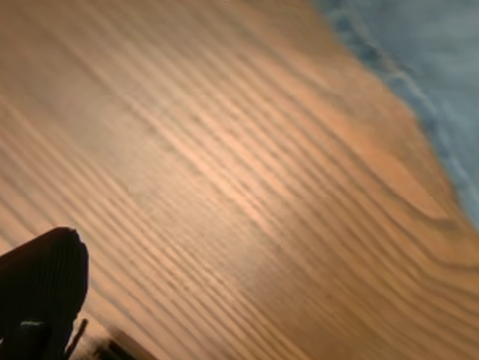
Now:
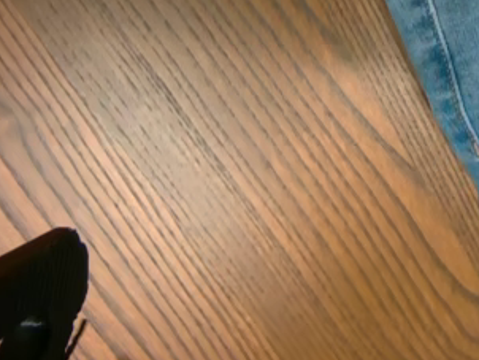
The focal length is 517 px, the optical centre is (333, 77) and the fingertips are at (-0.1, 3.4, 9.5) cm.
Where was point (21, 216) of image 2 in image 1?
out of view
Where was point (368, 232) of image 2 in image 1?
[311, 171]
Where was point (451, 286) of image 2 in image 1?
[409, 214]
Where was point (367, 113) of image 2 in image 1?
[278, 49]
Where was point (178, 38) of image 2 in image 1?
[78, 9]
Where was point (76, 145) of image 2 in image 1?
[13, 129]
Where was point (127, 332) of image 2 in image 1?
[109, 302]
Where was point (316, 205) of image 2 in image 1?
[252, 152]
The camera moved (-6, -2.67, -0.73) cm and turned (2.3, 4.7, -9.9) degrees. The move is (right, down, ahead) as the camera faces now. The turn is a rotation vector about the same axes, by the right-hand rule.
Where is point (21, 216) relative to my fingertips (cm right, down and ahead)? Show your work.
Same point in image 1: out of view, so can't triangulate
Depth ≈ 26.5 cm
Right of the camera ≈ -16.2 cm
Down from the camera ≈ 7.2 cm
Offset = (right, down, depth) - fingertips = (-16.2, 7.2, 26.5) - (-0.1, 3.4, 9.5) = (-16.1, 3.8, 17.0) cm
If I closed now, would that point be between the fingertips? no
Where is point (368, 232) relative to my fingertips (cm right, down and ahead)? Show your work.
Same point in image 1: (311, 171)
Lens distortion: small
With the camera's turn undone = (311, 171) rotated by (-2.3, -4.7, 9.9) degrees = (250, 184)
Parallax in x = 250 - 368 = -118 px
Pixels from centre = 250 - 333 = -83 px
Depth = (focal length * move right - pixels from centre * move ahead) / parallax = (517 * (-6) - (-83) * (-0.73)) / (-118) = (-3102 - 60.59) / (-118) = -3162.59 / (-118) = 26.8 cm
Right of the camera = (x - centre x) * depth / focal length = (368 - 333) * 26.8 / 517 = 1.8 cm
Down from the camera = (y - centre y) * depth / focal length = (232 - 77) * 26.8 / 517 = 8.0 cm
Offset = (right, down, depth) - fingertips = (1.8, 8.0, 26.8) - (-0.1, 3.4, 9.5) = (1.9, 4.6, 17.3) cm
If I closed now, would that point be between the fingertips? no
